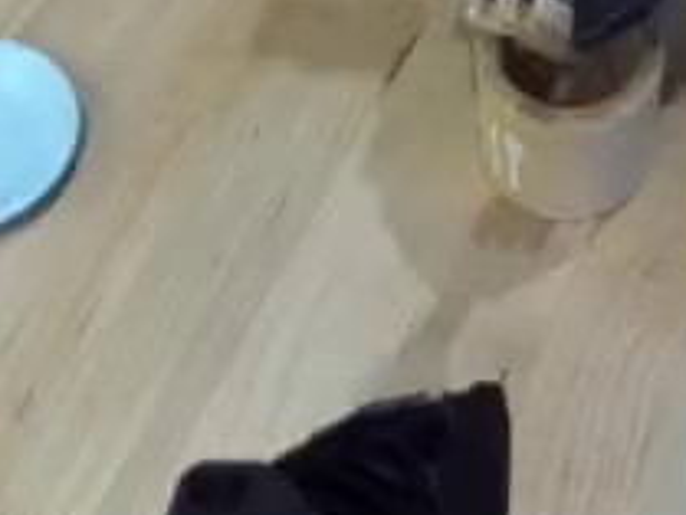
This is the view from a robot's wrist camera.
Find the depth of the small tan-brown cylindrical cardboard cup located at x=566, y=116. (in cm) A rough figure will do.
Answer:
About 35 cm.
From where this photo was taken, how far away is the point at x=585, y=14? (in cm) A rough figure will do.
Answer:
About 33 cm.
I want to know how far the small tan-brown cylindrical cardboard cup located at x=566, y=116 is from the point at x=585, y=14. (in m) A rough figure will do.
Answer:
About 0.04 m.
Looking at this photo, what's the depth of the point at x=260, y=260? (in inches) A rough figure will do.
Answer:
About 16 in.
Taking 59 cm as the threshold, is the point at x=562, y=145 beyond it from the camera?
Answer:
Nope.
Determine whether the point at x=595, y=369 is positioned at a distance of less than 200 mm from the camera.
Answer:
Nope.
